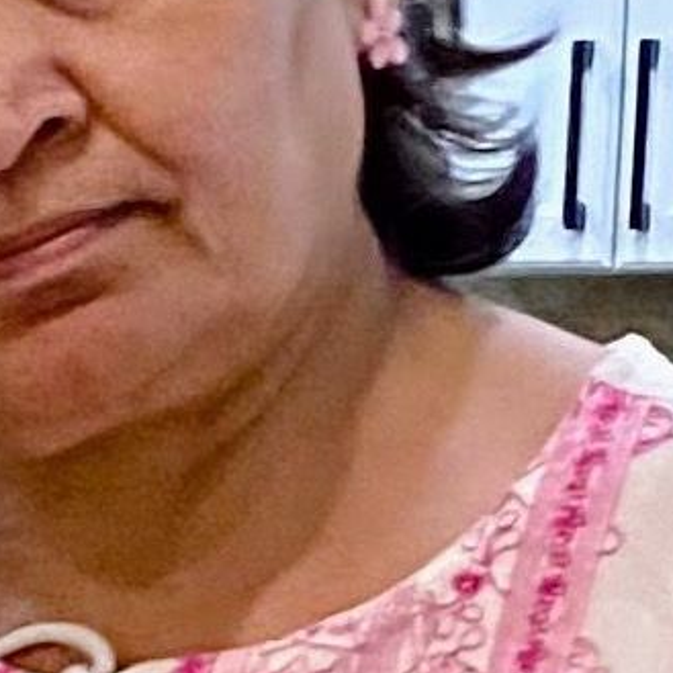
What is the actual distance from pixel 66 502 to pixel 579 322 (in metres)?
1.52

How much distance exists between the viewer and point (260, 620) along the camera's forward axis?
3.04ft

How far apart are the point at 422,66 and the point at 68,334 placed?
0.78 feet

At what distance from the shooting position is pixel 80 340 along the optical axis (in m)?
0.84

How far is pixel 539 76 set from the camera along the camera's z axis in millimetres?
2002

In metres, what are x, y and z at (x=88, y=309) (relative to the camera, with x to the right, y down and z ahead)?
(-0.08, -0.01, 0.83)

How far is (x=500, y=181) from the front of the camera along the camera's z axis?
103cm

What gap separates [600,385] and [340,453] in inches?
3.9

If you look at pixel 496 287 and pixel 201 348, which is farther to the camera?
pixel 496 287

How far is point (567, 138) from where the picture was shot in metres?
2.07

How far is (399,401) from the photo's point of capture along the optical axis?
0.94m

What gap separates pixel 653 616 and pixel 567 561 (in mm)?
37

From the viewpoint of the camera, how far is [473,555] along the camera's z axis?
2.99ft

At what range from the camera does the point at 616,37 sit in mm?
2089

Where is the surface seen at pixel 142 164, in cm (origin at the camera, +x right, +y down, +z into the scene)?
(-6, -6, 82)

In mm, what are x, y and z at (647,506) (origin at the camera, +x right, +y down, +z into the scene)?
(109, 59, 909)

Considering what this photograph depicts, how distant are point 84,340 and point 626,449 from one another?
0.21 metres

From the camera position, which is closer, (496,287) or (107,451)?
(107,451)

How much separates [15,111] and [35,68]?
0.02 m

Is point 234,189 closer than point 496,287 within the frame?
Yes

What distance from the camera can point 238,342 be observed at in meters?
0.86
